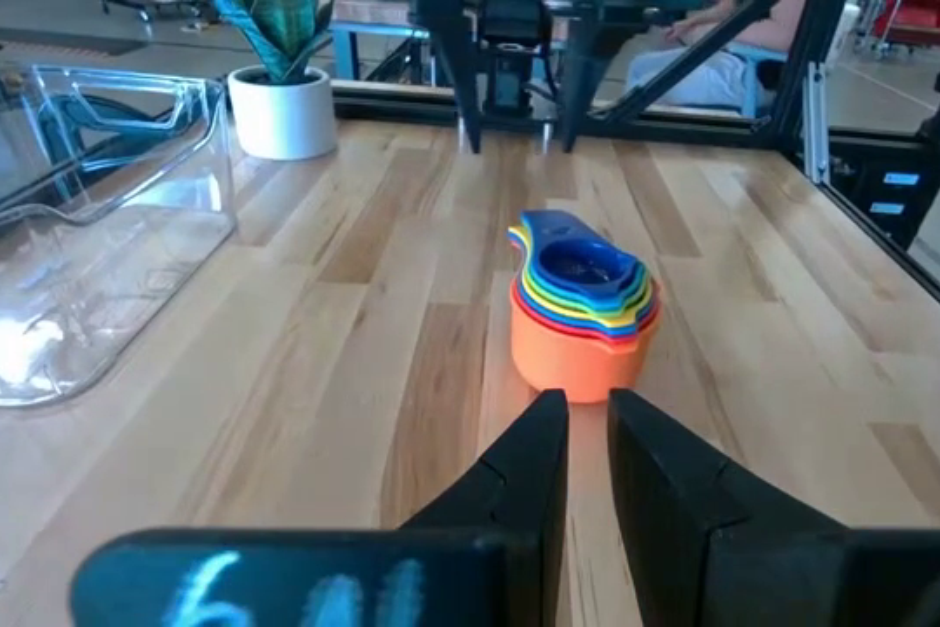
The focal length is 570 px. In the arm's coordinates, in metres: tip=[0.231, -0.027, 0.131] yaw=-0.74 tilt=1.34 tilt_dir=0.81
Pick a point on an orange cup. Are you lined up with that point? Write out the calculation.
Orange cup: at (578, 364)
Going straight down, the gripper lands: below the picture
Error right in the picture ≈ 0.016 m
Error up in the picture ≈ 0.151 m
Picture right, in the arm's axes = (cos(yaw), sin(yaw)) = (cos(-0.74), sin(-0.74)) = (0.738, -0.674)
Picture up, in the arm's axes = (-sin(yaw), cos(yaw)) = (0.674, 0.738)
Move = error right × picture right + error up × picture up = 0.016 × (0.738, -0.674) + 0.151 × (0.674, 0.738) = (0.114, 0.101) m
Goal = tip + move = (0.231, -0.027) + (0.114, 0.101) = (0.345, 0.074) m
Distance to move = √(0.114² + 0.101²) = 0.152 m
Lined up (within 0.02 m)? 0.152 ≥ 0.02, so no
